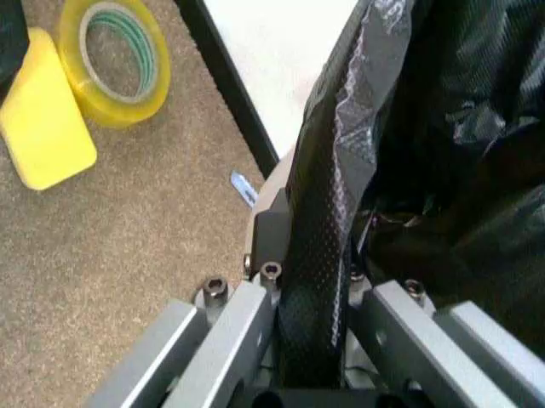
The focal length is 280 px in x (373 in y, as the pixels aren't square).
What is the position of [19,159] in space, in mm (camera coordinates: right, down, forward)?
(-254, -36, 275)

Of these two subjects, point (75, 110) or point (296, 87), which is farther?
point (296, 87)

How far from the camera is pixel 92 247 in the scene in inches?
13.32

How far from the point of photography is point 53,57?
0.944ft

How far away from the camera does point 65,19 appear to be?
0.955ft

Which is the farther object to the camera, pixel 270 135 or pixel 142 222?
pixel 270 135

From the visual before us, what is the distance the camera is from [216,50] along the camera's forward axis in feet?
1.42

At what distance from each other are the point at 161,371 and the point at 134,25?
37.4cm

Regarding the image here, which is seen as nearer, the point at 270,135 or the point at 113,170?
the point at 113,170

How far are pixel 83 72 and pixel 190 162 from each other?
171mm

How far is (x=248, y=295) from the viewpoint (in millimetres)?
85

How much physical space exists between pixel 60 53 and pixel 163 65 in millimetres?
111

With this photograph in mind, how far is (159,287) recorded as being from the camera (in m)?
0.40

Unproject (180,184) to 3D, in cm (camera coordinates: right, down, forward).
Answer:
(-14.1, -2.6, 42.7)

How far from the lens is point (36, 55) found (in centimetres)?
27.9

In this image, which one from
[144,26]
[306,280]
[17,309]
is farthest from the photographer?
[144,26]

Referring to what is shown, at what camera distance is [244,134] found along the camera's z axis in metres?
0.51

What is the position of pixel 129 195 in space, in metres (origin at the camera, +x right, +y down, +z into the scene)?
(-0.192, -0.011, 0.372)

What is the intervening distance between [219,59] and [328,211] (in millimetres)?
410

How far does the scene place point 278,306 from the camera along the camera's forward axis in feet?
0.31

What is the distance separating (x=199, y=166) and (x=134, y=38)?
6.36 inches

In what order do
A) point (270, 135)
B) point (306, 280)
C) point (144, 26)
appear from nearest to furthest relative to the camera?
point (306, 280) → point (144, 26) → point (270, 135)

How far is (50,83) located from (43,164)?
2.52 inches
